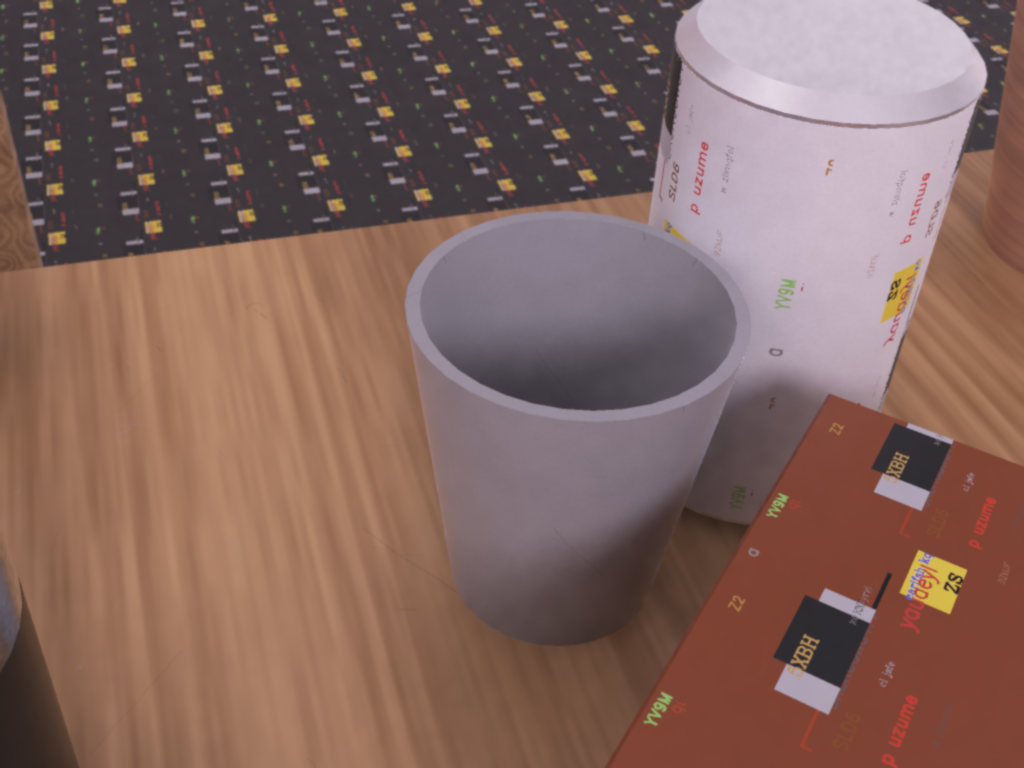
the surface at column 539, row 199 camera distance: 215.1 cm.
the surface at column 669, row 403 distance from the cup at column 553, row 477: 2.7 cm.
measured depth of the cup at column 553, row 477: 24.3 cm.
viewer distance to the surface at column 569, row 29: 267.3 cm.
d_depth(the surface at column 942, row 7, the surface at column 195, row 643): 256.8 cm.
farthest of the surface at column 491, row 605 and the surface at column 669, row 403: The surface at column 491, row 605.
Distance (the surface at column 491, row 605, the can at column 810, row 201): 11.4 cm.
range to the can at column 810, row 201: 25.5 cm.
